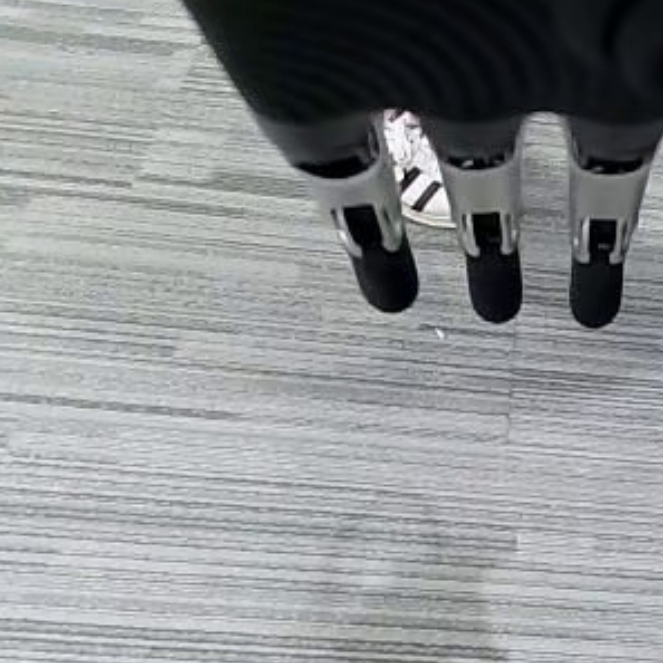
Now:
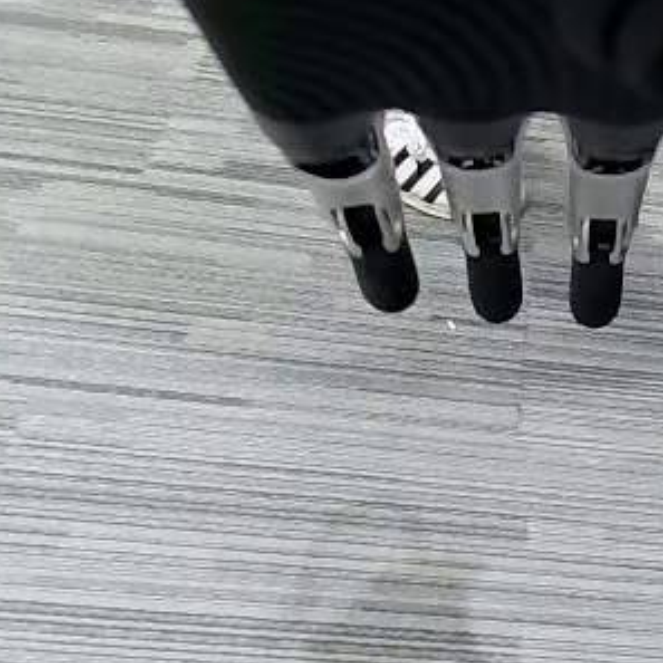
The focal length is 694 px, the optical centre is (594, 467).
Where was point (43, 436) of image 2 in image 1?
[34, 453]
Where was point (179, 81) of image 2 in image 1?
[166, 92]
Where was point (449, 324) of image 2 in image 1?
[438, 333]
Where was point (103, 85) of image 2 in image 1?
[91, 97]
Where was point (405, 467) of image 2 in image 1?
[394, 479]
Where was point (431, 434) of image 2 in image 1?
[421, 445]
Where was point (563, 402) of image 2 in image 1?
[553, 411]
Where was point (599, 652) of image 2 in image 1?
out of view
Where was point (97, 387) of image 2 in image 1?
[86, 403]
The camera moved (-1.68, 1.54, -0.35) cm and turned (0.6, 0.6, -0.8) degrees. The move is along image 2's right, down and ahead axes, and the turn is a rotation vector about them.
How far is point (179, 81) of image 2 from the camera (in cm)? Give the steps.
Same point in image 1: (166, 92)
Lens distortion: small
Corrected for the turn = (166, 92) rotated by (-0.6, -0.6, 0.8) degrees = (164, 93)
Disparity in x = 164 - 179 = -15 px
Pixels from centre = 164 - 594 = -430 px
Depth = (focal length * move right - pixels from centre * move ahead) / disparity = (694 * (-1.68) - (-430) * (-0.35)) / (-15) = (-1165.92 - 150.5) / (-15) = -1316.42 / (-15) = 87.8 cm
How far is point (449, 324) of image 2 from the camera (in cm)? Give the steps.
Same point in image 1: (438, 333)
Lens distortion: small
Corrected for the turn = (438, 333) rotated by (-0.6, -0.6, 0.8) degrees = (433, 338)
Disparity in x = 433 - 449 = -16 px
Pixels from centre = 433 - 594 = -161 px
Depth = (focal length * move right - pixels from centre * move ahead) / disparity = (694 * (-1.68) - (-161) * (-0.35)) / (-16) = (-1165.92 - 56.35) / (-16) = -1222.27 / (-16) = 76.4 cm
